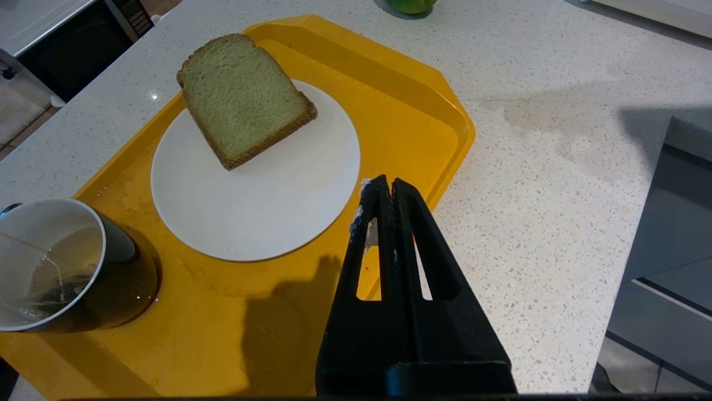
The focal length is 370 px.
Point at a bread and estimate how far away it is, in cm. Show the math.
Position in the image: (242, 97)
Edges: (196, 122), (281, 67)
Span in the image = √((281 − 196)² + (122 − 67)²) = 101 px
Physical span ≈ 10.1 cm
Depth = focal length × physical span / span in the image = 370 × 10.1 / 101 = 37.0 cm
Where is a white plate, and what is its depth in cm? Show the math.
Position in the image: (267, 211)
Edges: (155, 203), (359, 147)
Span in the image = √((359 − 155)² + (203 − 147)²) = 212 px
Physical span ≈ 19.7 cm
Depth = focal length × physical span / span in the image = 370 × 19.7 / 212 = 34.4 cm
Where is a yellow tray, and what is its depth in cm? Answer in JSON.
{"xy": [400, 106], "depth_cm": 39.7}
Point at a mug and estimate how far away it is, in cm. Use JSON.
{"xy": [62, 267], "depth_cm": 26.7}
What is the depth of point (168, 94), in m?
0.405
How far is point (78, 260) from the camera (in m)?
0.273
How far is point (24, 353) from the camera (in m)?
0.273
